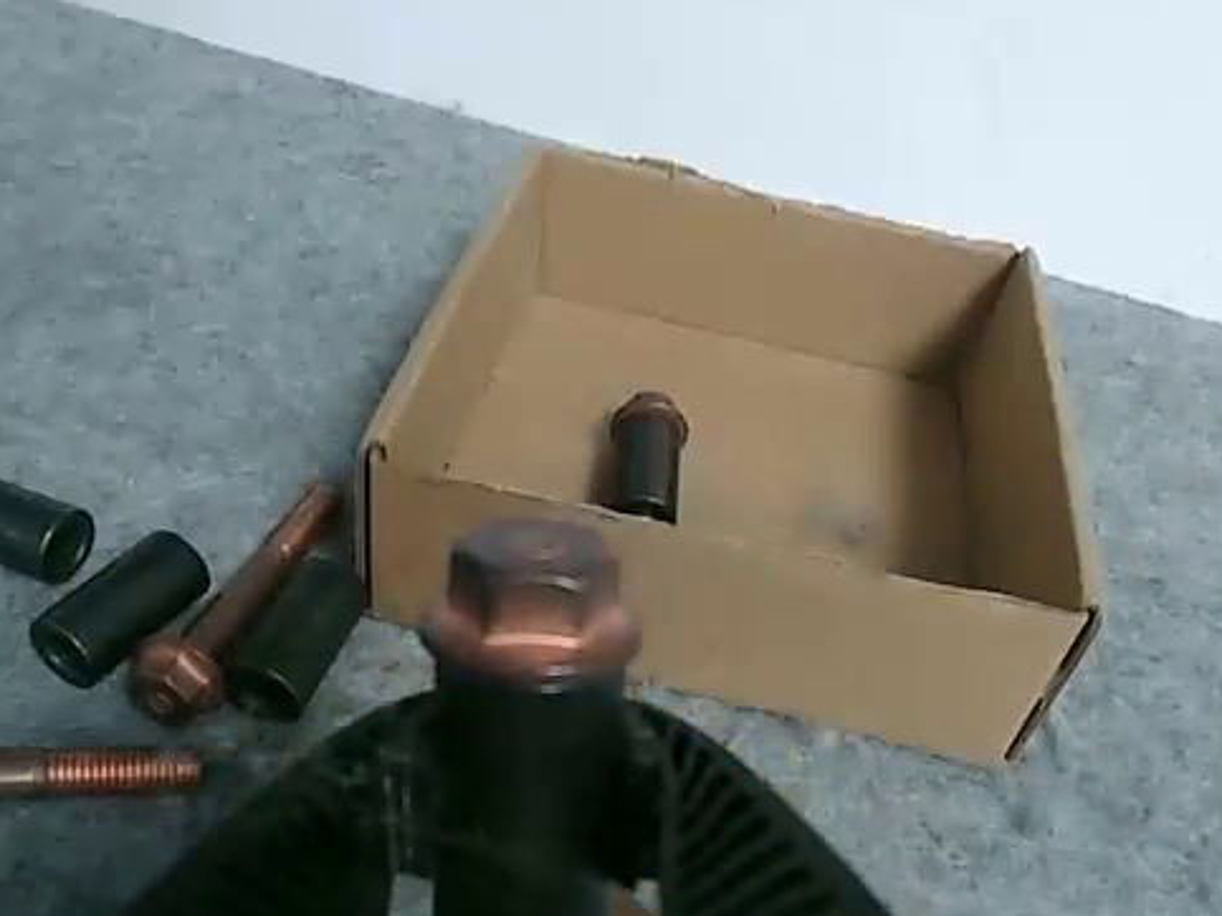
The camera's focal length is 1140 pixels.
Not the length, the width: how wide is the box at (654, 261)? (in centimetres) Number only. 15.0
